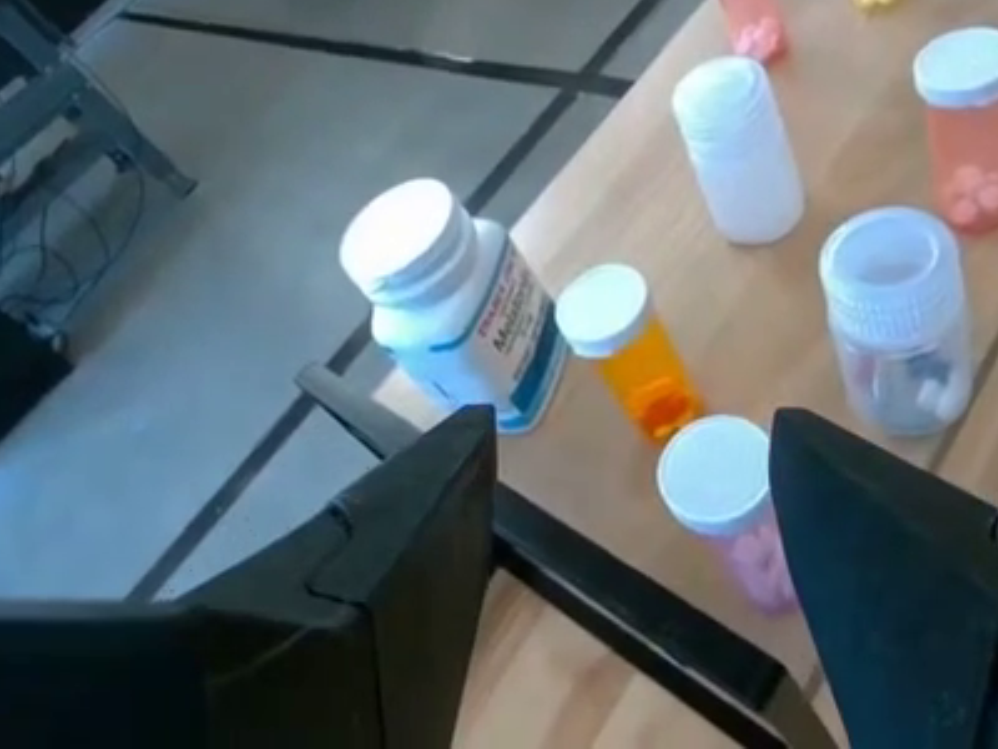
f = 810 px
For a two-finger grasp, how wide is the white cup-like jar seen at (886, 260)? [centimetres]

Approx. 3.4 cm.

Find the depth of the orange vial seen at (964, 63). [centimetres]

Approx. 22.6 cm.

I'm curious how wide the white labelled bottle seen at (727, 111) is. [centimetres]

Approx. 3.2 cm.

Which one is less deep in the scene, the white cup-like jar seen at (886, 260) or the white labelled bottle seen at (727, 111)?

The white cup-like jar.

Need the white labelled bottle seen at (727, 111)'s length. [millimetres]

Approx. 67 mm.

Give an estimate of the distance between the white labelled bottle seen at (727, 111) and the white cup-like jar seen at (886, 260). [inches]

Approx. 3.1 in.

